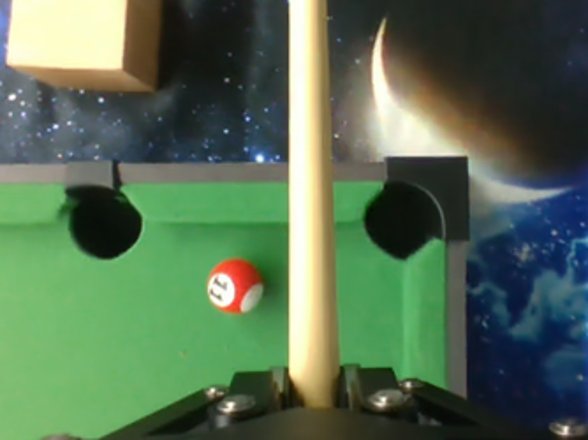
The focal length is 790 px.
[request] If an ultrasonic sensor beside the lens pinged both, which echo would return first: the cue or the pool ball?
[reply] the cue
[request] If both were identical tools, which would look smaller to this wrist camera, the pool ball or the cue?
[reply] the pool ball
